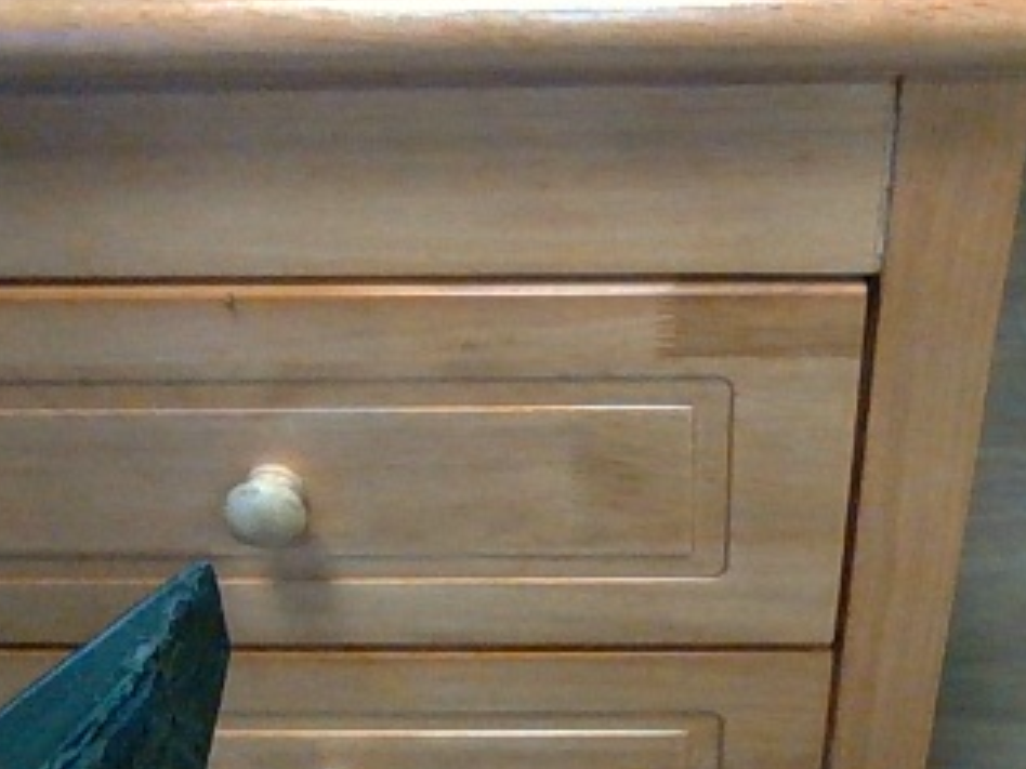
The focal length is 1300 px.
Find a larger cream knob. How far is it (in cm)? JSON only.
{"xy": [267, 504], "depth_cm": 39.8}
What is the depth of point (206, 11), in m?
0.32
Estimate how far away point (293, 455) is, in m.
0.41
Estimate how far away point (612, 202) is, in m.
0.36
